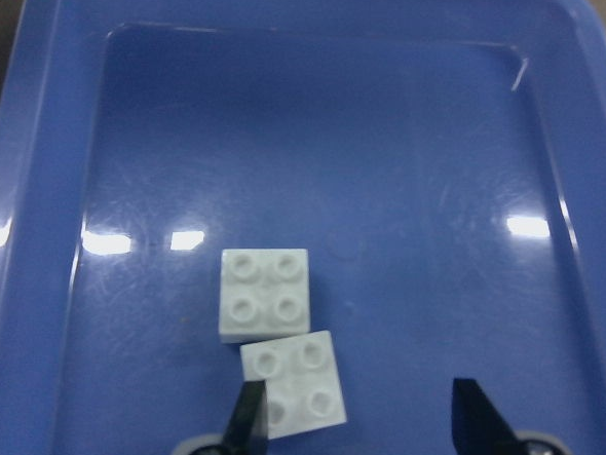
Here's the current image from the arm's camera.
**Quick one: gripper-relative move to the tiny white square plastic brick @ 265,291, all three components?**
0.034m to the left, 0.036m up, 0.019m forward

